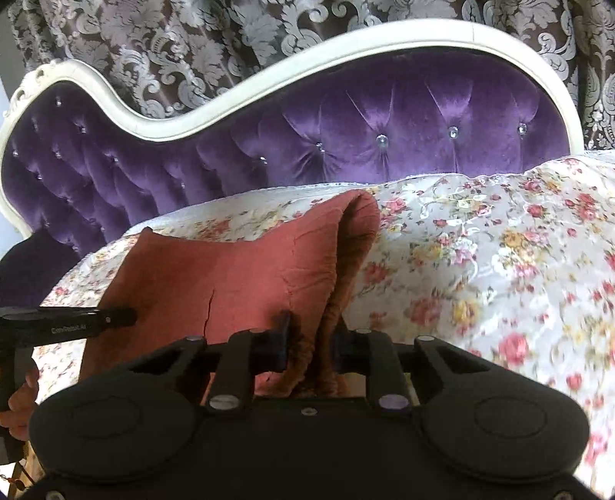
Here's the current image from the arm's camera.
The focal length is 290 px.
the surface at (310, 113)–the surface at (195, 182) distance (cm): 27.2
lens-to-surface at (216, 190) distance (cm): 50.2
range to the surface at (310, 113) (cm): 36.0
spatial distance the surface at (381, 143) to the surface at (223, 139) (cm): 25.5
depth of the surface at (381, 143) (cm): 35.6
